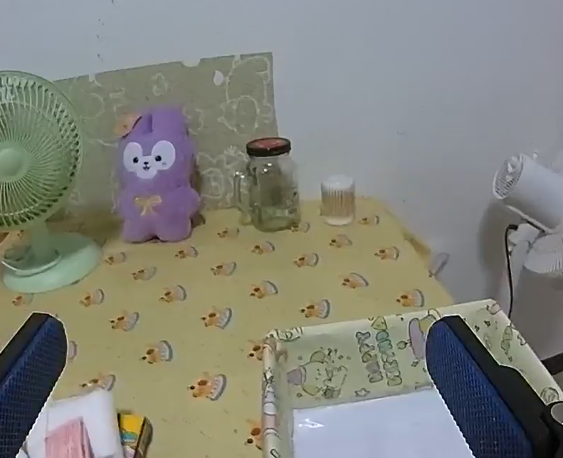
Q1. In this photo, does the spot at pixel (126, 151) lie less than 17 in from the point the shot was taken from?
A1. no

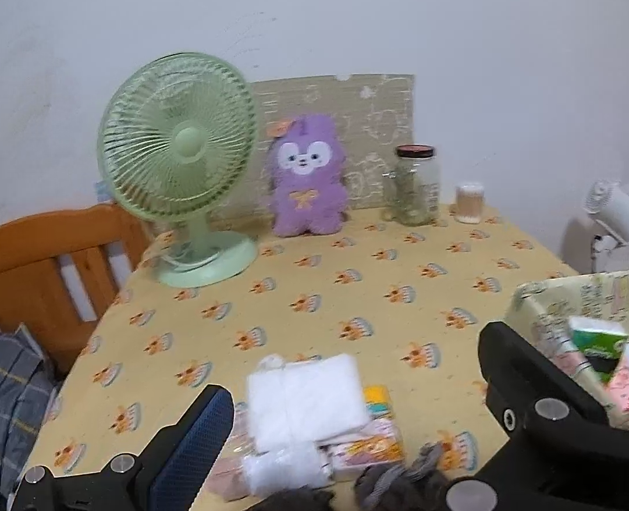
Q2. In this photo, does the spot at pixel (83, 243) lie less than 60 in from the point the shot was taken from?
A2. yes

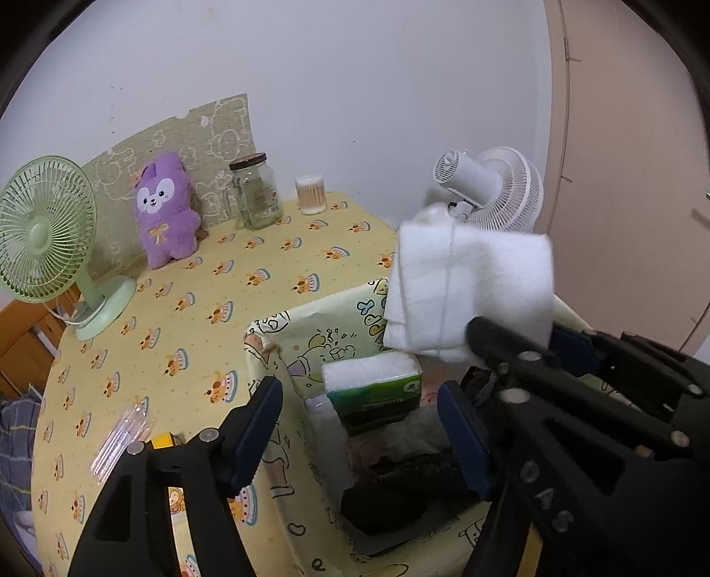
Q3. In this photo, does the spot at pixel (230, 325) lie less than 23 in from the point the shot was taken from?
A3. yes

